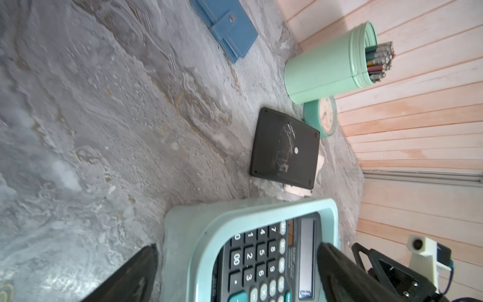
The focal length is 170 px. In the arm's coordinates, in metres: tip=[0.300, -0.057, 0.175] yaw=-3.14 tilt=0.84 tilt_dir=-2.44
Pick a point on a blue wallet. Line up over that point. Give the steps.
Blue wallet: at (224, 15)
Going straight down, the gripper lands at: (219, 239)
Offset right in the image ≈ 0.089 m
Offset up in the image ≈ 0.261 m
Image right, in the arm's axes = (cos(yaw), sin(yaw)) = (cos(-3.14), sin(-3.14)) = (-1.000, -0.002)
Image up, in the arm's axes = (-sin(yaw), cos(yaw)) = (0.002, -1.000)
Move = offset right × image right + offset up × image up = 0.089 × (-1.000, -0.002) + 0.261 × (0.002, -1.000) = (-0.088, -0.261) m
Target = tip + move = (0.300, -0.057) + (-0.088, -0.261) = (0.212, -0.318) m
Length of the move = √((-0.088)² + (-0.261)²) = 0.275 m
Lined up before the move (within 0.02 m)? 0.275 ≥ 0.02, so no
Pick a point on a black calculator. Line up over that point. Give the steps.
Black calculator: at (264, 268)
Going straight down, the gripper lands at: (219, 239)
Offset right in the image ≈ 0.086 m
Offset up in the image ≈ -0.067 m
Image right, in the arm's axes = (cos(yaw), sin(yaw)) = (cos(-3.14), sin(-3.14)) = (-1.000, -0.002)
Image up, in the arm's axes = (-sin(yaw), cos(yaw)) = (0.002, -1.000)
Move = offset right × image right + offset up × image up = 0.086 × (-1.000, -0.002) + (-0.067) × (0.002, -1.000) = (-0.086, 0.067) m
Target = tip + move = (0.300, -0.057) + (-0.086, 0.067) = (0.214, 0.010) m
Length of the move = √((-0.086)² + 0.067²) = 0.109 m
Lined up before the move (within 0.02 m)? 0.109 ≥ 0.02, so no
